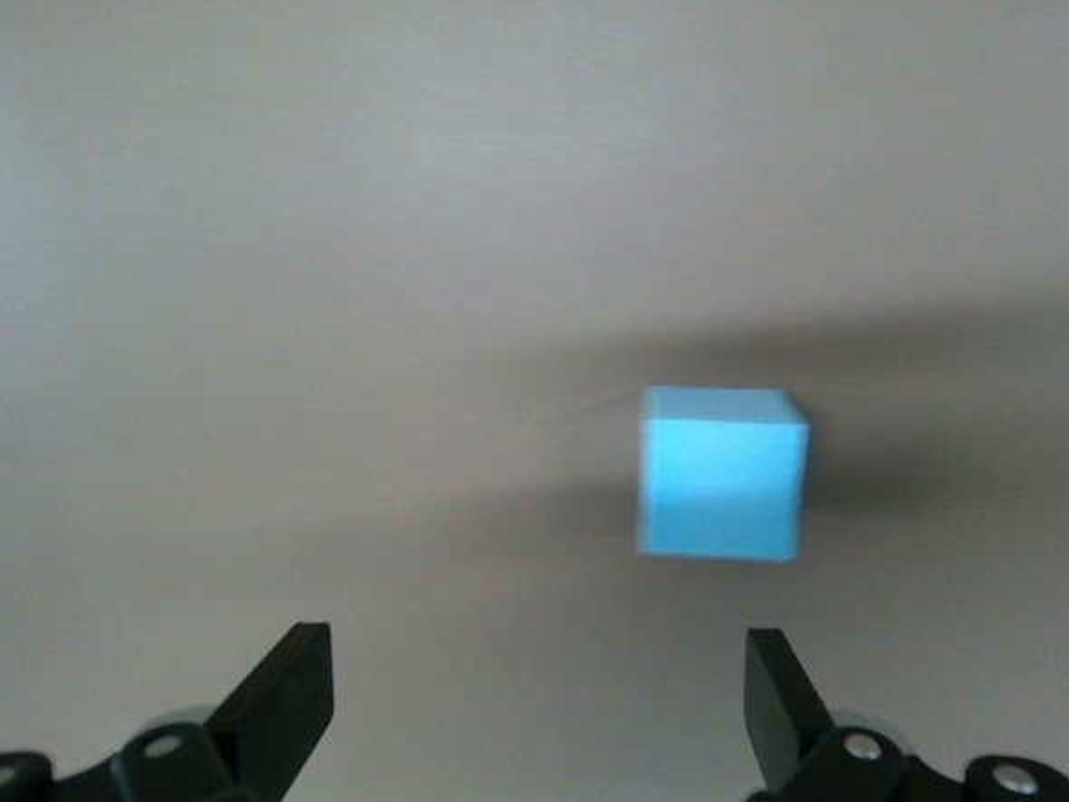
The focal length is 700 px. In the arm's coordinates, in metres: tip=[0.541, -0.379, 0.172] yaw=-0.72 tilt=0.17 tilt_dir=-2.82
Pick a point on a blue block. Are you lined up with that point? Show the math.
Blue block: at (722, 449)
Spot straight below the gripper: (596, 415)
Error right in the picture ≈ 0.053 m
Error up in the picture ≈ 0.008 m (as if seen from straight overhead; perspective puts the point's pixel below the landing spot)
Picture right, in the arm's axes = (cos(yaw), sin(yaw)) = (cos(-0.72), sin(-0.72)) = (0.752, -0.659)
Picture up, in the arm's axes = (-sin(yaw), cos(yaw)) = (0.659, 0.752)
Move = error right * picture right + error up * picture up = 0.053 * (0.752, -0.659) + 0.008 * (0.659, 0.752) = (0.045, -0.029) m
Target = tip + move = (0.541, -0.379) + (0.045, -0.029) = (0.586, -0.408) m
Length of the move = sqrt(0.045^2 + (-0.029)^2) = 0.054 m
Lined up (within 0.02 m)? 0.054 >= 0.02, so no
